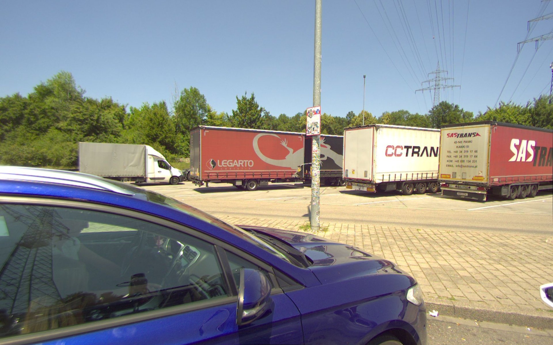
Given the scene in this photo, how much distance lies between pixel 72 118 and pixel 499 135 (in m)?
44.5

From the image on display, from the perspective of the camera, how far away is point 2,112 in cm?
3694

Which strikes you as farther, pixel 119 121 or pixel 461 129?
pixel 119 121

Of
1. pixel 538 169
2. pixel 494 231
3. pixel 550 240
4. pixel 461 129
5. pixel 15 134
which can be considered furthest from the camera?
pixel 15 134

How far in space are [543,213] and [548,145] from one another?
11131 mm

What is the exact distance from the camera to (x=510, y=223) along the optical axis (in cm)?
834

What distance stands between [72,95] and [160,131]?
16033 millimetres

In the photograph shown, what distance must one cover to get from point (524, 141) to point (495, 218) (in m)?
10.6

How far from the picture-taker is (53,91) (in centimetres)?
3856

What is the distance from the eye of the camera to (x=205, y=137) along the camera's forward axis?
1740 centimetres

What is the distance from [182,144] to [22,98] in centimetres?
2480

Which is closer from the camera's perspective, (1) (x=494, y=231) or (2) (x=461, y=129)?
(1) (x=494, y=231)

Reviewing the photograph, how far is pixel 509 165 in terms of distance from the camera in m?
15.5

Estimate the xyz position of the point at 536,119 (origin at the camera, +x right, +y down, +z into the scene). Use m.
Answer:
(32.31, -6.64, 35.53)

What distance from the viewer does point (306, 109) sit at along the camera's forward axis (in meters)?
6.57

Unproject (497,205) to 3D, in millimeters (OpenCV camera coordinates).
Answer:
(10132, 1355, 13098)

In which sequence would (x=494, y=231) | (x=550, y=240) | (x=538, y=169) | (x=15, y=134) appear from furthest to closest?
(x=15, y=134) > (x=538, y=169) > (x=494, y=231) > (x=550, y=240)

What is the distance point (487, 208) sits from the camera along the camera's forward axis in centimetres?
1234

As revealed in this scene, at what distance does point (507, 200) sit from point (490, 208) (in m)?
3.56

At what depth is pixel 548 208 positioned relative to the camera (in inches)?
491

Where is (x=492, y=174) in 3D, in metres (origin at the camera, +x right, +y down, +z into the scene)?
(11.07, -0.02, 14.67)

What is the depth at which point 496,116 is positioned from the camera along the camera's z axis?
36803mm
